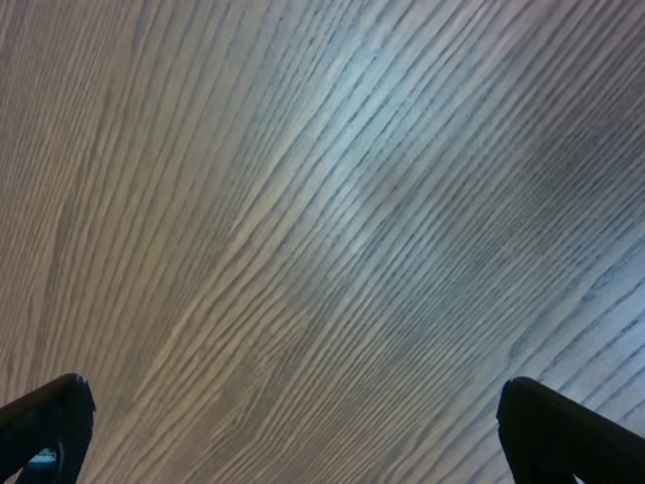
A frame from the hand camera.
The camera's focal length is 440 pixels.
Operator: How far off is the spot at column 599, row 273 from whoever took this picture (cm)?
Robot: ~21.7cm.
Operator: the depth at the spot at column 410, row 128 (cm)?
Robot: ~22.5cm.
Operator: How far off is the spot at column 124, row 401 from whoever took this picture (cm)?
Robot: ~33.9cm.
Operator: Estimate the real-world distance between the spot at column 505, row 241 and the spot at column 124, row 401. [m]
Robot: ~0.304m.
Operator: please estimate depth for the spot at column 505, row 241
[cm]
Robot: ~22.5cm.
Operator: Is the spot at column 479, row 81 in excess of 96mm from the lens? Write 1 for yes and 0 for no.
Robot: 1
